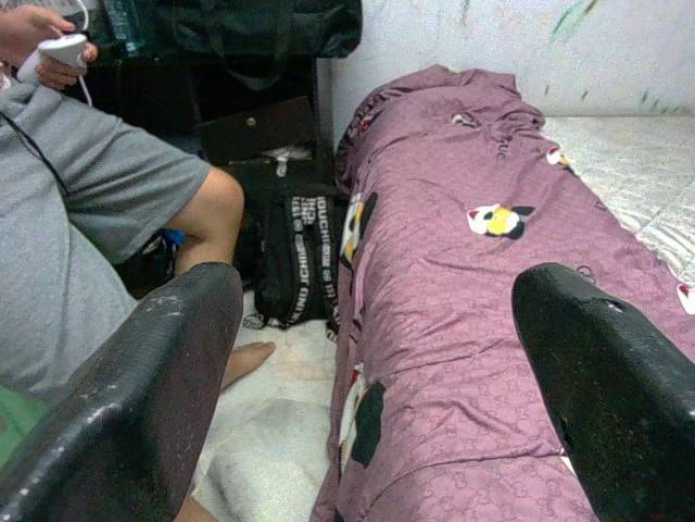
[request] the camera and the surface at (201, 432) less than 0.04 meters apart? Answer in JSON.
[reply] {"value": false}
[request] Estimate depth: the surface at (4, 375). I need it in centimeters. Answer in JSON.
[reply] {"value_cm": 44.1}
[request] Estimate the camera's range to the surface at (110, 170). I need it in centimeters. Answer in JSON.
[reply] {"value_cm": 68.6}
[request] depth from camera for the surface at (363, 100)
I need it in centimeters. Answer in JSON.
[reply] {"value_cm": 137.2}
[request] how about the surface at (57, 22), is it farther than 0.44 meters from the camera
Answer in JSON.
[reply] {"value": true}
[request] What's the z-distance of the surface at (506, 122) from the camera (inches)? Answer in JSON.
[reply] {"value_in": 45.6}
